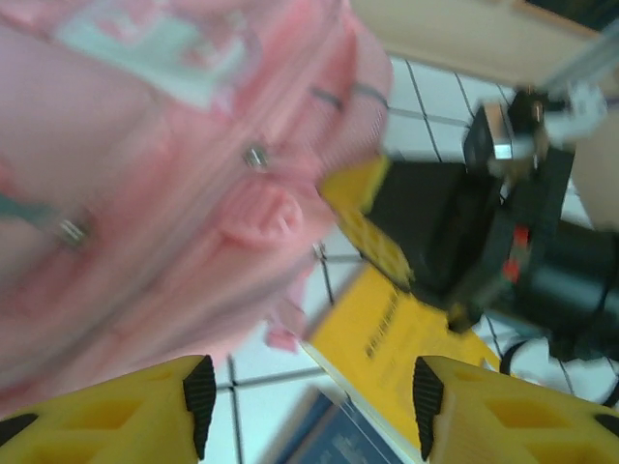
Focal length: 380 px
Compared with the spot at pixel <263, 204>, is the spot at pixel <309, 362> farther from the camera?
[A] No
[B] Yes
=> B
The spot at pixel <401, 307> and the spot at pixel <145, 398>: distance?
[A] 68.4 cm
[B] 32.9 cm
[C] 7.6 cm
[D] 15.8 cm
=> B
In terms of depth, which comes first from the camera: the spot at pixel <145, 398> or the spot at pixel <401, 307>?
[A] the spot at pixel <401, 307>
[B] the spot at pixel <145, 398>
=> B
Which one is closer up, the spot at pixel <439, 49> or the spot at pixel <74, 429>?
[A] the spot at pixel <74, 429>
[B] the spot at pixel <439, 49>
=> A
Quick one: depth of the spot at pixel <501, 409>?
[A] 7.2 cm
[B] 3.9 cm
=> A
